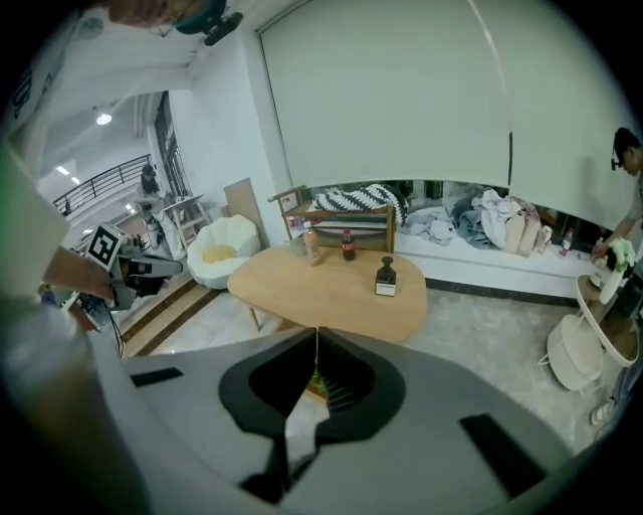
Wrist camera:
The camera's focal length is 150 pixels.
Pixel 246,308 lies at roughly 4.0 feet from the camera.
From the viewpoint of this photo, pixel 185,207 is 5.3 feet away.
A straight line from pixel 246,308 to pixel 187,199 would be 5.3 feet long.
Of pixel 319,245 and pixel 187,199, the camera is farther from pixel 187,199.
